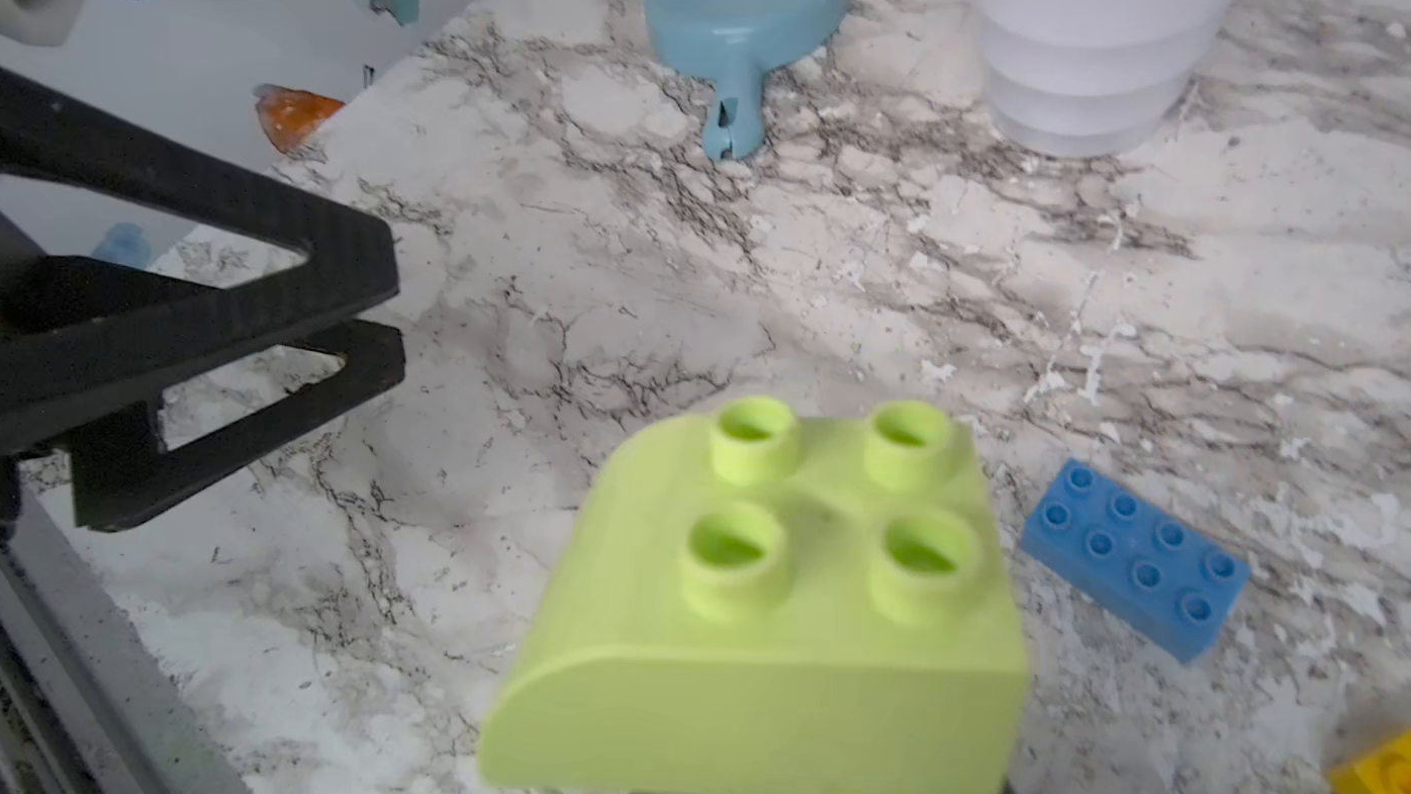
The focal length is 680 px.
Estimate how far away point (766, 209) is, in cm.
36.1
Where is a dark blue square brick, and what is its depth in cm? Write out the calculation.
Location: (1157, 574)
Opposite edges: (1103, 606), (1165, 514)
Size in pixels = √((1165 − 1103)² + (606 − 514)²) = 111 px
Physical size ≈ 3.5 cm
Distance = focal length × physical size / size in pixels = 680 × 3.5 / 111 = 21.4 cm
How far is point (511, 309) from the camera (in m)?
0.355
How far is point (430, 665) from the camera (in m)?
0.265
